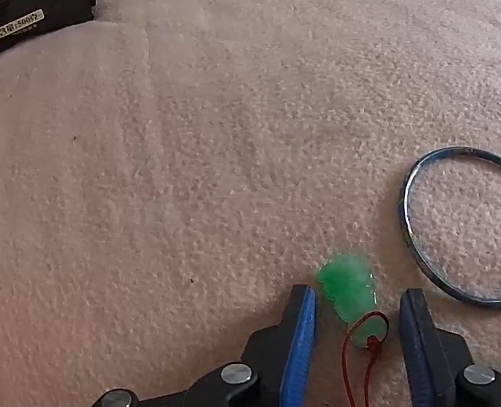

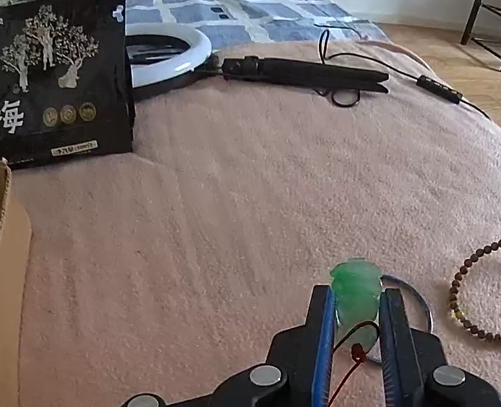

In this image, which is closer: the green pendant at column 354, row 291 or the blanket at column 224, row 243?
The green pendant
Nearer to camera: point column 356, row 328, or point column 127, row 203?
Point column 356, row 328
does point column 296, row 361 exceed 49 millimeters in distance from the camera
Yes
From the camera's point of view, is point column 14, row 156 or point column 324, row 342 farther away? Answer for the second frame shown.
Point column 14, row 156
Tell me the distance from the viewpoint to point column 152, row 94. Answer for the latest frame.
444 millimeters
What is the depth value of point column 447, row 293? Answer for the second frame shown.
265 millimeters
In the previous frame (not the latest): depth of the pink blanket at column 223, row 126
169 millimeters
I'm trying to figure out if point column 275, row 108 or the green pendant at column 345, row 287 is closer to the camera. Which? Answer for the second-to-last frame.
The green pendant at column 345, row 287
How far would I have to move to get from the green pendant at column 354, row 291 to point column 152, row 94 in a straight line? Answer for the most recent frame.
390 millimeters
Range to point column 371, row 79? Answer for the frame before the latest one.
183 millimeters
